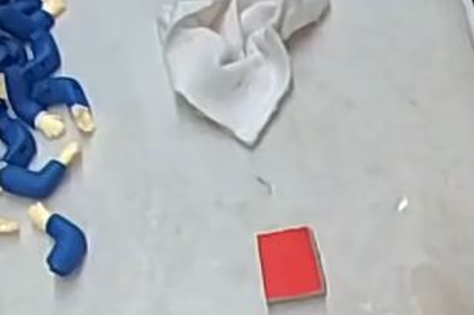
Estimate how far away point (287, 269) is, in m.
0.265
